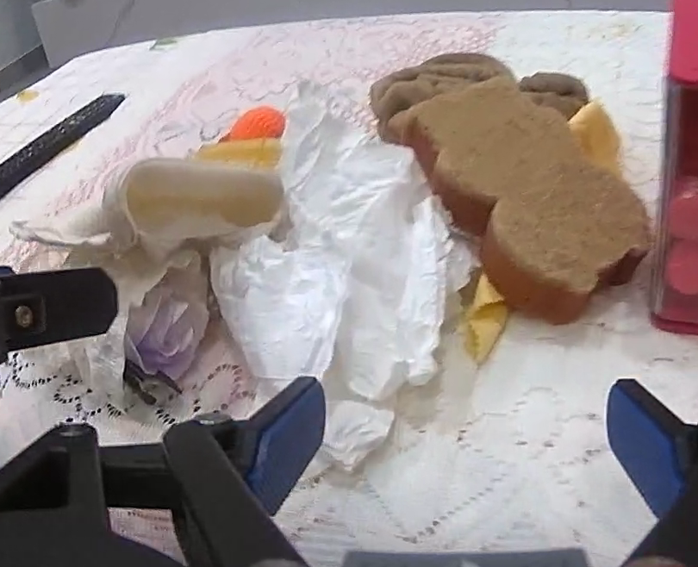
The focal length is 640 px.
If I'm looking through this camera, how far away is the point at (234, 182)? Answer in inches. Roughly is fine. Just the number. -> 10
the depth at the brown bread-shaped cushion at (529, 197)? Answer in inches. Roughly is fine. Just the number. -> 10
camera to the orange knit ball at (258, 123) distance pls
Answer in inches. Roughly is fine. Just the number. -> 15
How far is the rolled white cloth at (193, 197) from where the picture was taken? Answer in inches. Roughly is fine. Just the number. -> 10
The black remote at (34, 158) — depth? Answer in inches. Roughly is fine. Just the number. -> 21
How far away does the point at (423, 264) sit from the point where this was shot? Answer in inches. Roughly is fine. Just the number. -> 10
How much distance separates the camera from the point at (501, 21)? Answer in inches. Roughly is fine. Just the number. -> 23
